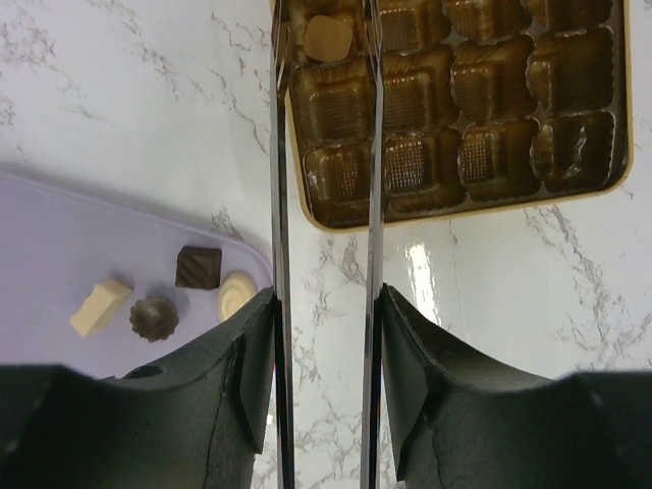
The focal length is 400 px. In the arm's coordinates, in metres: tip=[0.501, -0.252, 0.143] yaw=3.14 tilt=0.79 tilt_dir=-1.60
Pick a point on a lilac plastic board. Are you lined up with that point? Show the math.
Lilac plastic board: at (66, 241)
Where the gripper would land if it went straight down: (323, 257)
Error right in the image ~ -0.171 m
Error up in the image ~ 0.013 m
Image right, in the arm's axes = (cos(yaw), sin(yaw)) = (cos(3.14), sin(3.14)) = (-1.000, 0.002)
Image up, in the arm's axes = (-sin(yaw), cos(yaw)) = (-0.002, -1.000)
Move = error right * image right + error up * image up = -0.171 * (-1.000, 0.002) + 0.013 * (-0.002, -1.000) = (0.171, -0.013) m
Target = tip + move = (0.501, -0.252) + (0.171, -0.013) = (0.672, -0.265) m
Length of the move = sqrt(0.171**2 + (-0.013)**2) = 0.171 m
Lined up (within 0.02 m)? 0.171 >= 0.02, so no
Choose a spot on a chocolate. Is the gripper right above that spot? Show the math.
Chocolate: at (198, 264)
Where the gripper would land if it went straight down: (323, 257)
Error right in the image ~ -0.081 m
Error up in the image ~ -0.001 m
Image right, in the arm's axes = (cos(yaw), sin(yaw)) = (cos(3.14), sin(3.14)) = (-1.000, 0.002)
Image up, in the arm's axes = (-sin(yaw), cos(yaw)) = (-0.002, -1.000)
Move = error right * image right + error up * image up = -0.081 * (-1.000, 0.002) + (-0.001) * (-0.002, -1.000) = (0.081, 0.001) m
Target = tip + move = (0.501, -0.252) + (0.081, 0.001) = (0.582, -0.251) m
Length of the move = sqrt(0.081**2 + 0.001**2) = 0.081 m
Lined up (within 0.02 m)? 0.081 >= 0.02, so no
